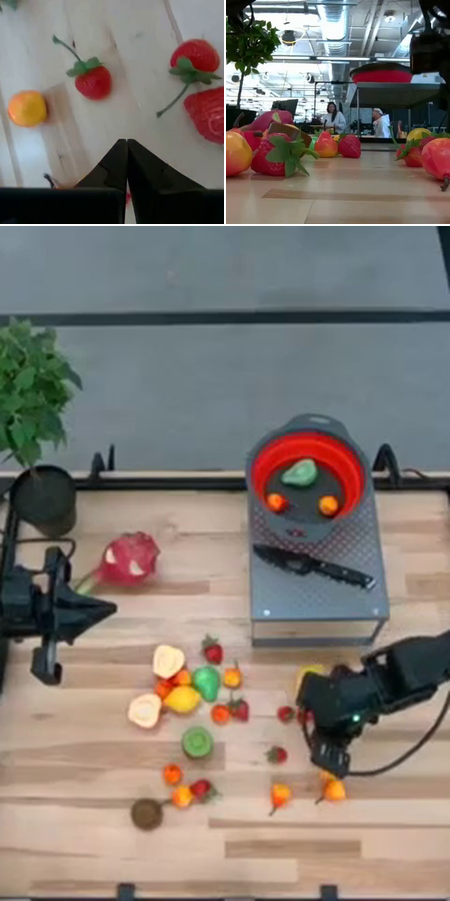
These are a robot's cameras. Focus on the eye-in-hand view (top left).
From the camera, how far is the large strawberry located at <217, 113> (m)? 0.099 metres
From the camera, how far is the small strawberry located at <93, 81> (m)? 0.140 metres
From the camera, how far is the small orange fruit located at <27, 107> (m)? 0.155 metres
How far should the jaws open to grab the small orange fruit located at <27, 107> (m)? 0.029 metres
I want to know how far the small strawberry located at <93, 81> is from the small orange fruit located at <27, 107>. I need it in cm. 5.7 centimetres
